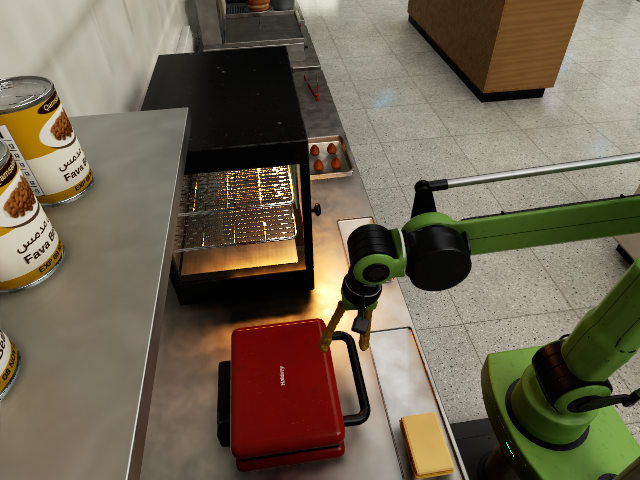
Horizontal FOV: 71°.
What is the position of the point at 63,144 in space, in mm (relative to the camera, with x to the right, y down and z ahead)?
(-257, -96, 445)

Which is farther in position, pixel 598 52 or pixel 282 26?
pixel 598 52

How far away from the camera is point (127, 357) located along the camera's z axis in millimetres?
333

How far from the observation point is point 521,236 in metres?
0.74

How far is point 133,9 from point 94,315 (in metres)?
1.31

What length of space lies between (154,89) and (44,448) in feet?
3.38

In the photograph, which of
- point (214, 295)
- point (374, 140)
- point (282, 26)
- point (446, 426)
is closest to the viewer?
point (446, 426)

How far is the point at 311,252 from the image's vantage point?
3.843ft

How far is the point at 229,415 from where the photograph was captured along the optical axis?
0.92 metres

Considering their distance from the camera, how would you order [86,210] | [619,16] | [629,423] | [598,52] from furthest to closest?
[619,16]
[598,52]
[629,423]
[86,210]

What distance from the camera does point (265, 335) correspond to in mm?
1037

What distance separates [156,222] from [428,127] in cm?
359.8

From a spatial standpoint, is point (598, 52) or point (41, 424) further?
point (598, 52)

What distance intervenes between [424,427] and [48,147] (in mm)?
865

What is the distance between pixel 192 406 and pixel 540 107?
4023mm

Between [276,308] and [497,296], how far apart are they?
1.59 m

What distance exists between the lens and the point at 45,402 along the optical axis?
1.010ft

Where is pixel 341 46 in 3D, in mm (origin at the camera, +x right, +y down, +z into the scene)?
(249, -2241, 5150)

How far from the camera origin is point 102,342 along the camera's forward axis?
34.3cm

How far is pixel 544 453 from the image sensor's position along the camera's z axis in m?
1.09

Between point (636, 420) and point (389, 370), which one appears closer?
point (389, 370)

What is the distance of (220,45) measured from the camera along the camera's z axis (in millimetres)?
2471

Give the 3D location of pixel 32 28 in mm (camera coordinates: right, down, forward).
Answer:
(-475, -349, 734)
